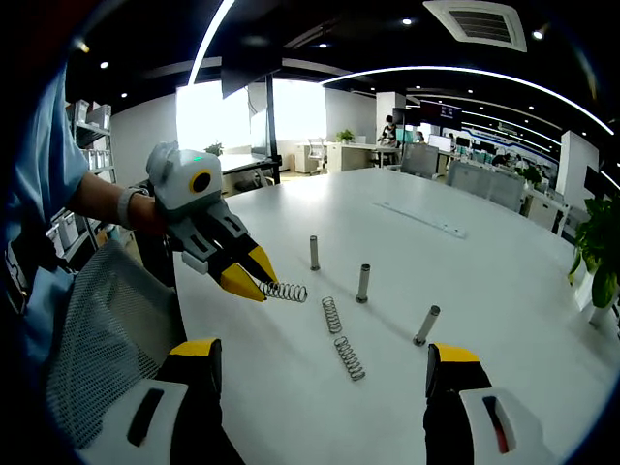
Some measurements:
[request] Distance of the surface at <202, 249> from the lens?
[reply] 0.186 m
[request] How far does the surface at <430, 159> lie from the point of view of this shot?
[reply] 1.997 m
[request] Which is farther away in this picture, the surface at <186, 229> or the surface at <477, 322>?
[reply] the surface at <477, 322>
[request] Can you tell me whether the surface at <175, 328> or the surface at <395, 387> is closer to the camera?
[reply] the surface at <395, 387>
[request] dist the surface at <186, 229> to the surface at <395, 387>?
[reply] 0.274 m
